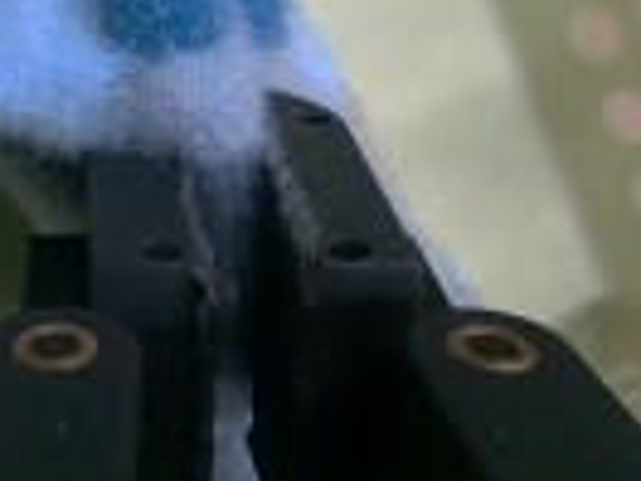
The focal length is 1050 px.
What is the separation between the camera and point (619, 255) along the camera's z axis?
208 mm

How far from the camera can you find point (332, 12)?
0.191 m

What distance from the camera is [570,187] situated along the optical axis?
21.0 cm

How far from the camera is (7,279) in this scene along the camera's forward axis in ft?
0.519

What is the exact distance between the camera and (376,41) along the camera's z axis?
195mm

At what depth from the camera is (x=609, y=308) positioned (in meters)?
0.214

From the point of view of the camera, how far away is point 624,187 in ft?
0.660
